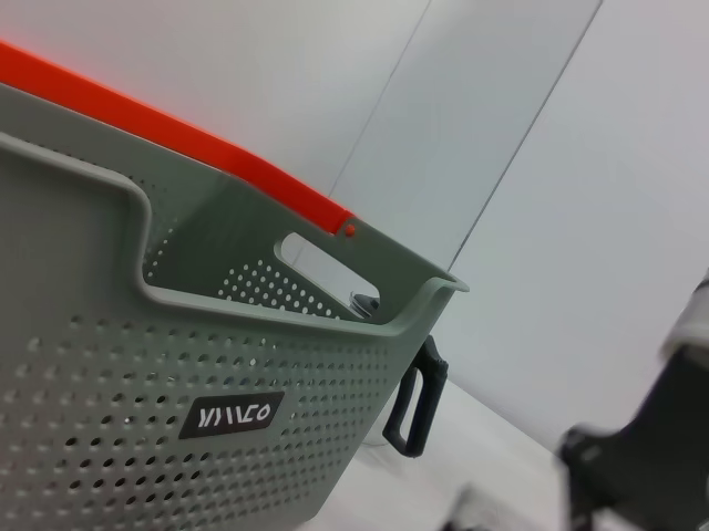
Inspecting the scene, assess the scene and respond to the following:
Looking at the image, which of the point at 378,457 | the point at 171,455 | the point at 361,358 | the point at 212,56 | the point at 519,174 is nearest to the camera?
the point at 171,455

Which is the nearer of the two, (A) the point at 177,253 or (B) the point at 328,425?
(B) the point at 328,425

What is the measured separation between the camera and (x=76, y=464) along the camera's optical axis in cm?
25.6

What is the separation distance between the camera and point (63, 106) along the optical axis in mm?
443

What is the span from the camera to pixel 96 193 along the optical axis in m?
0.203

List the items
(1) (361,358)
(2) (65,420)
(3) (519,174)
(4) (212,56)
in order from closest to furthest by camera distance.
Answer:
(2) (65,420), (1) (361,358), (4) (212,56), (3) (519,174)

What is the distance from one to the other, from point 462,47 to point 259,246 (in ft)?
1.197

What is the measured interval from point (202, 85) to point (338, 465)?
30.2cm

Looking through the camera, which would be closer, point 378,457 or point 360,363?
point 360,363

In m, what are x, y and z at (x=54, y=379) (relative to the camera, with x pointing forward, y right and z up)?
(0.231, -0.099, -0.037)

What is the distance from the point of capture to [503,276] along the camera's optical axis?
969mm

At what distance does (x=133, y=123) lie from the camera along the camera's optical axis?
1.572 ft

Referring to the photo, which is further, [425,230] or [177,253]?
[425,230]

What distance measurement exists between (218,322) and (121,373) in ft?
0.133

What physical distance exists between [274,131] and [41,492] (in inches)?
15.93

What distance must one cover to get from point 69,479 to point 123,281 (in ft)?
0.287

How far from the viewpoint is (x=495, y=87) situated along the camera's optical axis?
84.3 centimetres

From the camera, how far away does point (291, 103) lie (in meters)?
0.599

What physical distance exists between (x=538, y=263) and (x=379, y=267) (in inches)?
20.52

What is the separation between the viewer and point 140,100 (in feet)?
1.604

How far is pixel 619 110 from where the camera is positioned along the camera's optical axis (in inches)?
35.44

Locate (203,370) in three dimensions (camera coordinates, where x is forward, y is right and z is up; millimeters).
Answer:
(277, -59, -41)

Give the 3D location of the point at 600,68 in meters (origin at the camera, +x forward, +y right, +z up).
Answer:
(0.916, 0.341, 0.273)
